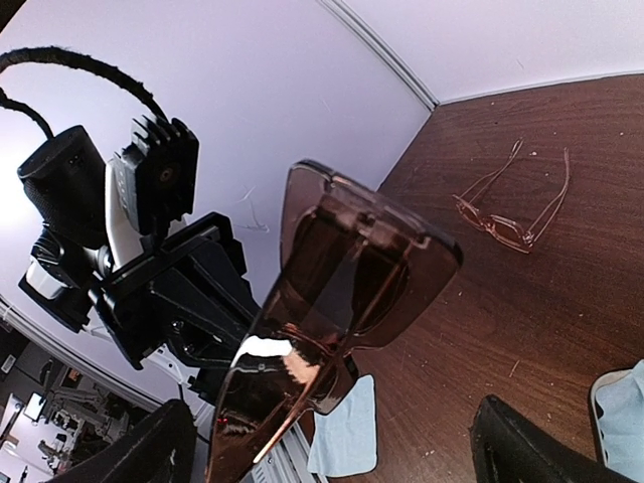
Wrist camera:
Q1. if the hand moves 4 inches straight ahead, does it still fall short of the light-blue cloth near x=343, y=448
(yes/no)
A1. Yes.

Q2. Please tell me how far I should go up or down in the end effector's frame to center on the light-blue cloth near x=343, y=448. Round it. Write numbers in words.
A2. Down: twelve inches.

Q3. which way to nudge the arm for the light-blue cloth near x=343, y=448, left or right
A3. Right.

